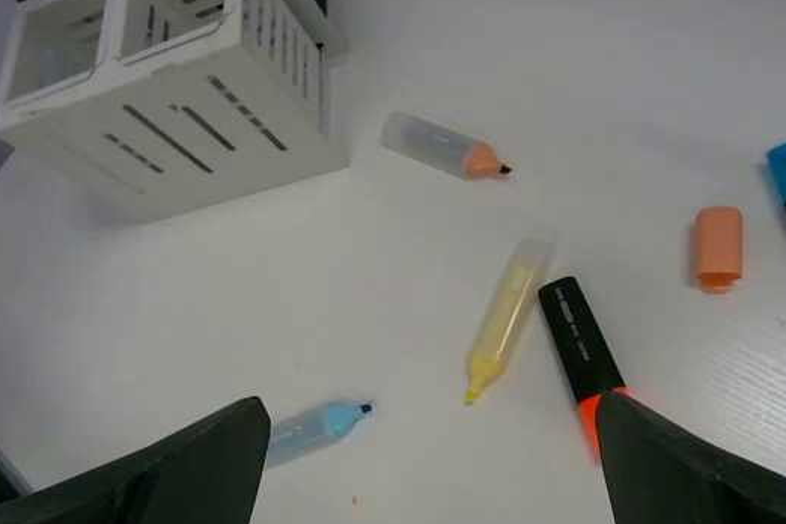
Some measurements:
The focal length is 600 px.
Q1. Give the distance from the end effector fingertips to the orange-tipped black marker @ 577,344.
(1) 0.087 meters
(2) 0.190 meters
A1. 2

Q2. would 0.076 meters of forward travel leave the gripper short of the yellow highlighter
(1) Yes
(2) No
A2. 1

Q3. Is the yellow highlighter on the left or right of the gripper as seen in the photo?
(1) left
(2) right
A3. 2

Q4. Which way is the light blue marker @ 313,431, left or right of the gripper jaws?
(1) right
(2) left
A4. 2

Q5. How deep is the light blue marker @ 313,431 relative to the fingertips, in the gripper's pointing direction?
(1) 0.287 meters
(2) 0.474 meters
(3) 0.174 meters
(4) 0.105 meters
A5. 4

